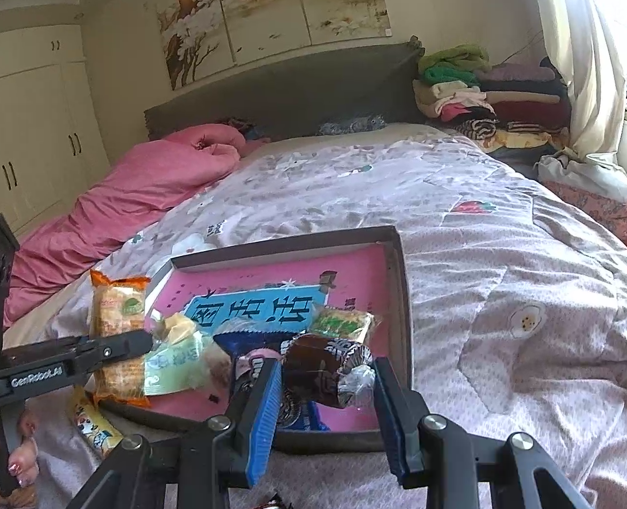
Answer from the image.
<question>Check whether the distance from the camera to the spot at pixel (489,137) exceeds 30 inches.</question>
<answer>yep</answer>
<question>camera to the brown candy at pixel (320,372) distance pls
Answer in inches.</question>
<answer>approximately 4.2 inches</answer>
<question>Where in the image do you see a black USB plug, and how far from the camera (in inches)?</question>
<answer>not in this picture</answer>
